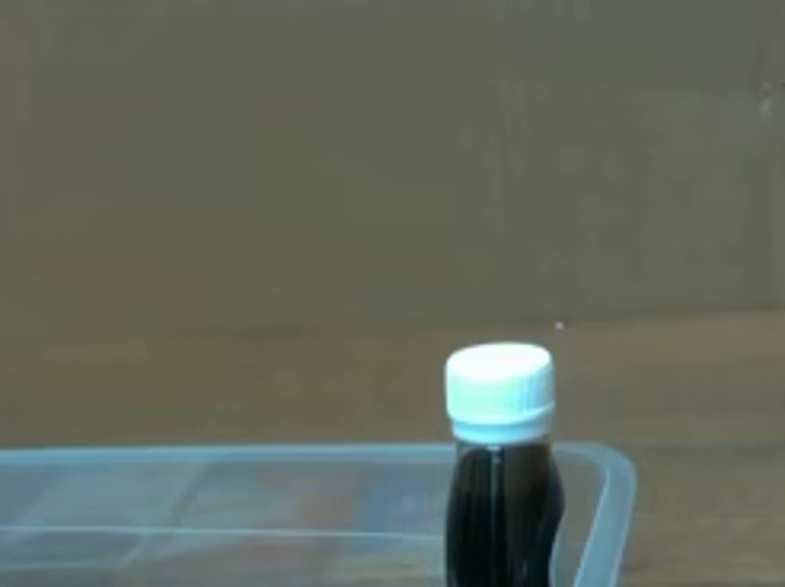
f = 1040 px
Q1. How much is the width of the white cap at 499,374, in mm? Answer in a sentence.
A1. The white cap at 499,374 is approximately 29mm in width.

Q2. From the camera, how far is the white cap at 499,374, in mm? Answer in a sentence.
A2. Relative to the camera, the white cap at 499,374 sits at a depth of 278mm.

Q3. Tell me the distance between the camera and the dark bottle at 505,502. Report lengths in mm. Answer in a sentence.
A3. In this image, the depth of the dark bottle at 505,502 is roughly 284mm.

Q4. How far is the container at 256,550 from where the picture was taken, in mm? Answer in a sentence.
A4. The estimated depth of the container at 256,550 from the camera is 381mm.

